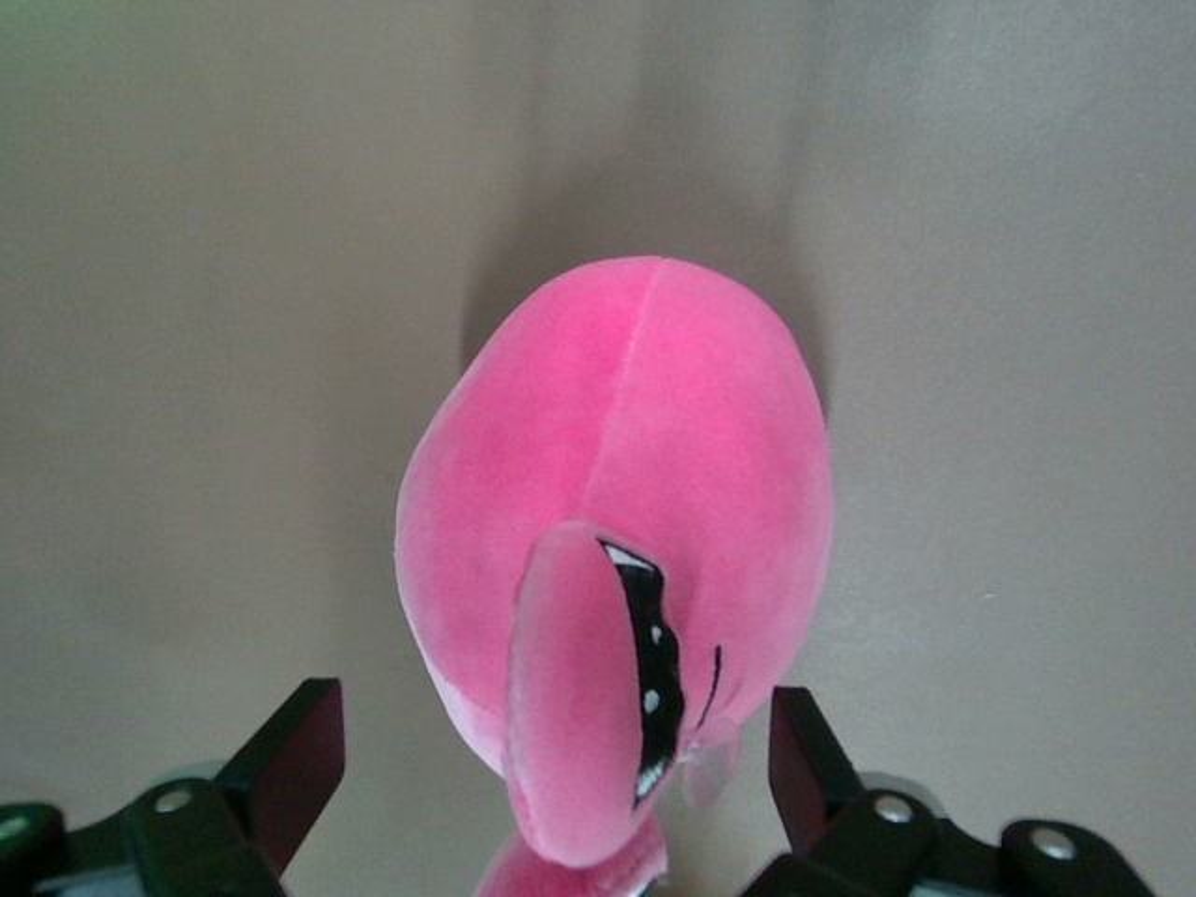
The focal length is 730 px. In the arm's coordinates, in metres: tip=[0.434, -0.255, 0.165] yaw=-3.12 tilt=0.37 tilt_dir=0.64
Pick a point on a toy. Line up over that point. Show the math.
Toy: pixel (636, 486)
Going straight down, the gripper lands at: (686, 502)
Error right in the image ≈ 0.012 m, after correcting for the viewing angle (in raw pixels, the point is left of the landing spot)
Error up in the image ≈ 0.052 m
Image right, in the arm's axes = (cos(yaw), sin(yaw)) = (cos(-3.12), sin(-3.12)) = (-1.000, -0.022)
Image up, in the arm's axes = (-sin(yaw), cos(yaw)) = (0.022, -1.000)
Move = error right · image right + error up · image up = 0.012 · (-1.000, -0.022) + 0.052 · (0.022, -1.000) = (-0.011, -0.052) m
Goal = tip + move = (0.434, -0.255) + (-0.011, -0.052) = (0.423, -0.307) m
Distance to move = √((-0.011)² + (-0.052)²) = 0.053 m
Lined up before moving (within 0.02 m)? 0.053 ≥ 0.02, so no
